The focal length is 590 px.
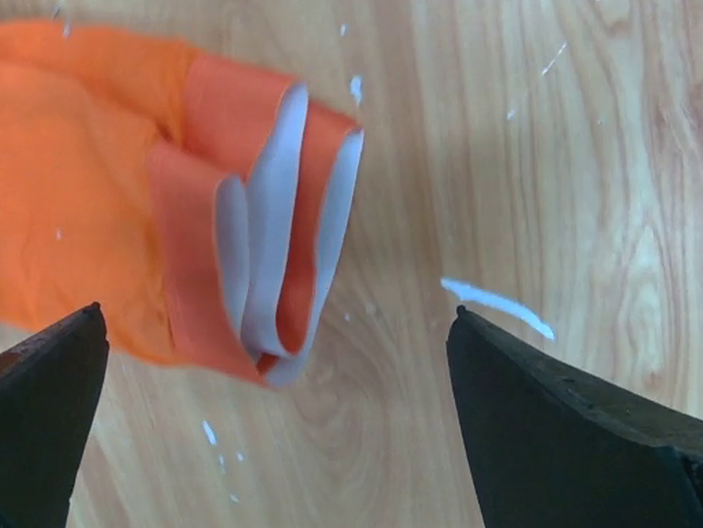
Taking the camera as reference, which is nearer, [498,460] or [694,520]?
[694,520]

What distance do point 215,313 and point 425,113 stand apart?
7.6 centimetres

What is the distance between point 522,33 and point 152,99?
94 mm

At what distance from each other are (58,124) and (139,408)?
10.4cm

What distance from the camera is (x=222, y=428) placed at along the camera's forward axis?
202 mm

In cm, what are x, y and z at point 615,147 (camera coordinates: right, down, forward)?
(6.5, -2.9, 15.4)

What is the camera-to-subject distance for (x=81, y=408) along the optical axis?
0.124 meters

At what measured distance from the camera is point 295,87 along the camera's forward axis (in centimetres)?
13.9

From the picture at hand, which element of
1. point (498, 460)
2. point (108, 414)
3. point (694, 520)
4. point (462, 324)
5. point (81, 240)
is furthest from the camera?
point (108, 414)

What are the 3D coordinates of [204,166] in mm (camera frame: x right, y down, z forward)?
(-35, -23, 136)

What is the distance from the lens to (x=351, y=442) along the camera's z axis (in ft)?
0.636

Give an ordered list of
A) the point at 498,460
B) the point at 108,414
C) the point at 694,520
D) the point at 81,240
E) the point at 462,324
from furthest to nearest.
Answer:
the point at 108,414
the point at 81,240
the point at 462,324
the point at 498,460
the point at 694,520

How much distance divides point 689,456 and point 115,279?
0.499ft

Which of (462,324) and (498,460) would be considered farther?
(462,324)

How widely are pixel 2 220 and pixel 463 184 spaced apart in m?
0.142

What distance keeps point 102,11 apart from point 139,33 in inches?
0.54

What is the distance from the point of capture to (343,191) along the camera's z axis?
0.164m

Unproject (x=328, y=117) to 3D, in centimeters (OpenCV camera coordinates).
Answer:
(-0.7, -3.9, 15.9)

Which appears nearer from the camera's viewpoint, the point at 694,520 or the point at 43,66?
the point at 694,520

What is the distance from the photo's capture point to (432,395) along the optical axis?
0.184m

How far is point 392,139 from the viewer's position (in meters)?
0.162

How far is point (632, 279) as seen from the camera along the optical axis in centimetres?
16.3

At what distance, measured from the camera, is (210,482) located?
0.210 metres
